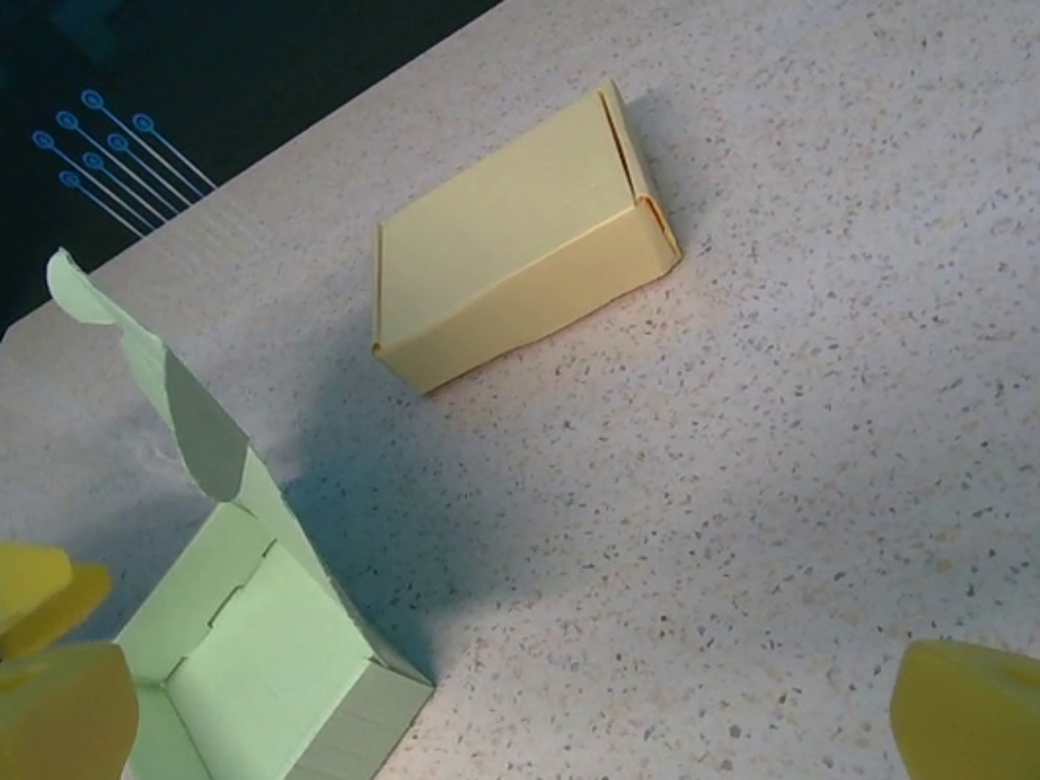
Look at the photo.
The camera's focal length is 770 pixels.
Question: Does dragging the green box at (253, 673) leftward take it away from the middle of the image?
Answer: yes

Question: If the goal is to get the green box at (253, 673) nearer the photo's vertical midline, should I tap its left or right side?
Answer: left

